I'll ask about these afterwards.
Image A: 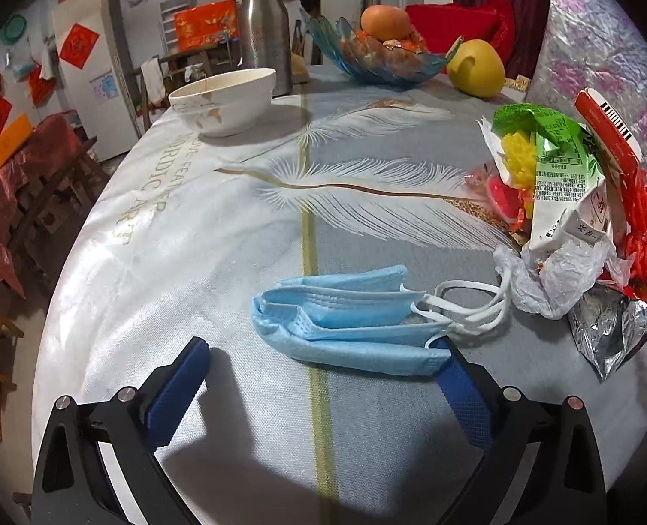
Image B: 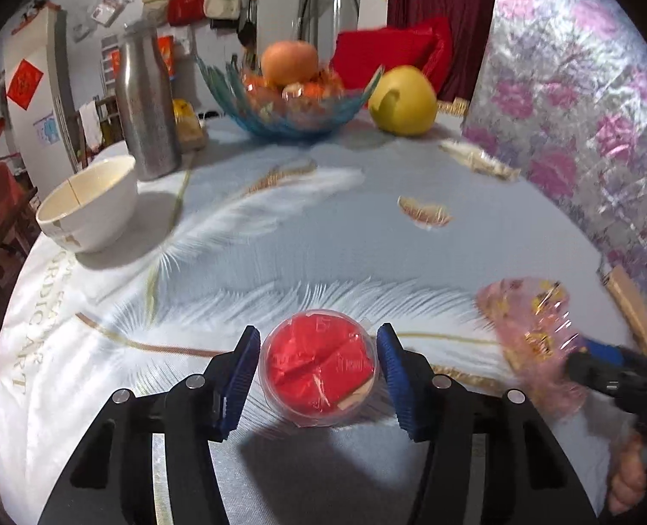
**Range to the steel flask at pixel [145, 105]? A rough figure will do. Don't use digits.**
twenty-one centimetres

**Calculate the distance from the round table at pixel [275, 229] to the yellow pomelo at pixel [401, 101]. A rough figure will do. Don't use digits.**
thirty-three centimetres

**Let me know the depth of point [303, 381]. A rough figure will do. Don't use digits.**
nine centimetres

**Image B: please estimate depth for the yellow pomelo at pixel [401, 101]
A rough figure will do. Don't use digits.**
thirty-six centimetres

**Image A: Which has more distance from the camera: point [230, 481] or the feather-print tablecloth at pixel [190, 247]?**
the feather-print tablecloth at pixel [190, 247]

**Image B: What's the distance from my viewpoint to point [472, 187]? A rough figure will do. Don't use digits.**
thirty-one centimetres

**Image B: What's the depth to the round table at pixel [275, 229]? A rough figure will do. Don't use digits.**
twenty-one centimetres

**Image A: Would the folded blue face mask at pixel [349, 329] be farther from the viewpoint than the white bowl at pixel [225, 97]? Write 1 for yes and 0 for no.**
0

